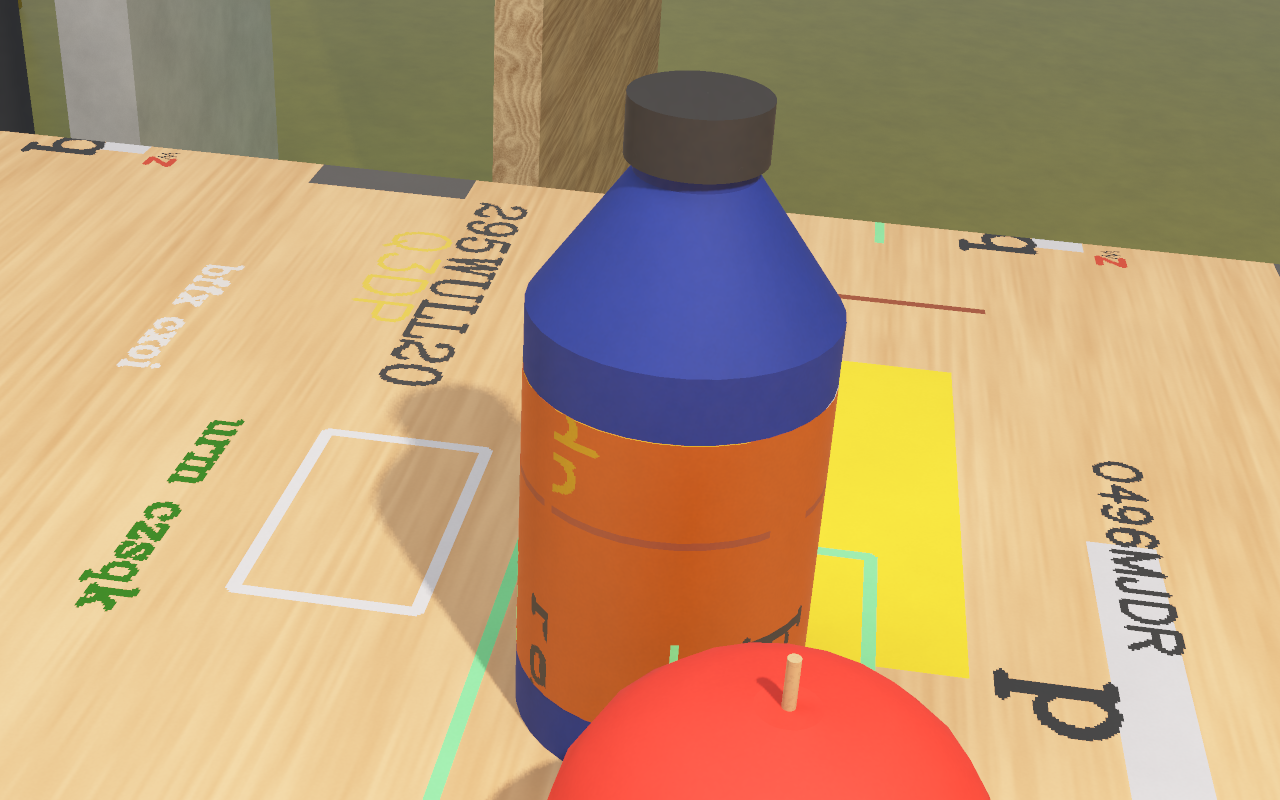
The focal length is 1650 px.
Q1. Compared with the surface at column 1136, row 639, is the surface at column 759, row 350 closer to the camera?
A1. Yes

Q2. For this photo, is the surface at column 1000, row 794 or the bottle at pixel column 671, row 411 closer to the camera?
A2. The bottle at pixel column 671, row 411

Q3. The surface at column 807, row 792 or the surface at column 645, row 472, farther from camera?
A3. The surface at column 645, row 472

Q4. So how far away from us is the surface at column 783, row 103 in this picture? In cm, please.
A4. 266.0 cm

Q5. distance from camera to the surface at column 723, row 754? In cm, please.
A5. 26.9 cm

